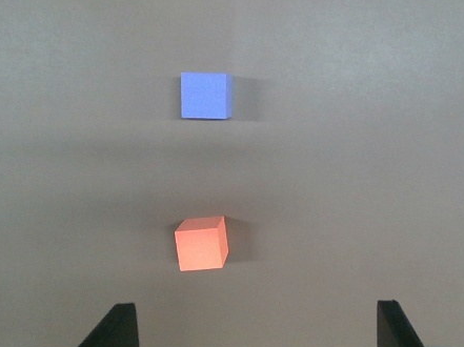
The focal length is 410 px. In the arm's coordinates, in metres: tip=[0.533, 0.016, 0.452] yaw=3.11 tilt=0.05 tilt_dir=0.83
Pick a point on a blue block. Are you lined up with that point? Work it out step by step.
Blue block: pixel (205, 90)
Where the gripper would land: (284, 153)
Error right in the image ≈ -0.101 m
Error up in the image ≈ 0.093 m
Image right, in the arm's axes = (cos(yaw), sin(yaw)) = (cos(3.11), sin(3.11)) = (-1.000, 0.032)
Image up, in the arm's axes = (-sin(yaw), cos(yaw)) = (-0.032, -1.000)
Move = error right × image right + error up × image up = -0.101 × (-1.000, 0.032) + 0.093 × (-0.032, -1.000) = (0.098, -0.096) m
Goal = tip + move = (0.533, 0.016) + (0.098, -0.096) = (0.631, -0.080) m
Distance to move = √(0.098² + (-0.096)²) = 0.137 m
Lined up (within 0.02 m)? 0.137 ≥ 0.02, so no
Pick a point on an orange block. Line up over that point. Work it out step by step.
Orange block: pixel (201, 238)
Where the gripper would land: (284, 153)
Error right in the image ≈ -0.117 m
Error up in the image ≈ -0.113 m
Image right, in the arm's axes = (cos(yaw), sin(yaw)) = (cos(3.11), sin(3.11)) = (-1.000, 0.032)
Image up, in the arm's axes = (-sin(yaw), cos(yaw)) = (-0.032, -1.000)
Move = error right × image right + error up × image up = -0.117 × (-1.000, 0.032) + (-0.113) × (-0.032, -1.000) = (0.121, 0.109) m
Goal = tip + move = (0.533, 0.016) + (0.121, 0.109) = (0.654, 0.125) m
Distance to move = √(0.121² + 0.109²) = 0.163 m
Lined up to begin with (within 0.02 m)? 0.163 ≥ 0.02, so no
